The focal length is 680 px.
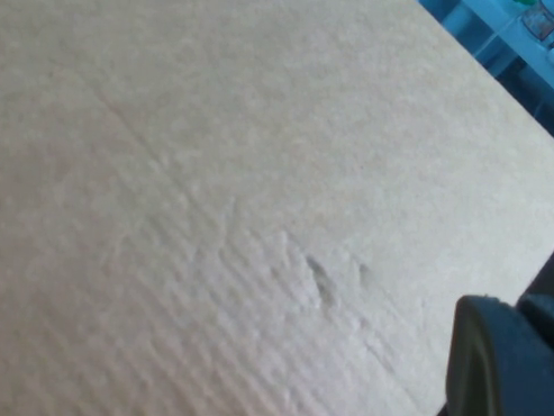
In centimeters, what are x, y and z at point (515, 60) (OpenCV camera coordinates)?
(37.1, -23.1, 108.4)

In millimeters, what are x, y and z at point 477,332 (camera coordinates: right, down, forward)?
(30, 19, 104)

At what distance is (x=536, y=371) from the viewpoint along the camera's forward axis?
0.299 feet

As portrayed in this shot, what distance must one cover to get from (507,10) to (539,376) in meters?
1.058

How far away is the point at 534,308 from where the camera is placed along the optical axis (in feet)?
0.362

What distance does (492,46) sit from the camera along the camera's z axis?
1.074 metres

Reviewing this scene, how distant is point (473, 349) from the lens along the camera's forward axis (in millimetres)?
105

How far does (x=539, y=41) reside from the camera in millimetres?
1037

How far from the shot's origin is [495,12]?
104.4cm

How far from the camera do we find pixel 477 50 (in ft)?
3.651

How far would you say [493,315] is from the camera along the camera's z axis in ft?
0.352

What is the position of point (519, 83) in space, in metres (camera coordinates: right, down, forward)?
(0.382, -0.196, 1.096)

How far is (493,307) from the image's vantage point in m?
0.111

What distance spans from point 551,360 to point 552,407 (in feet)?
0.041
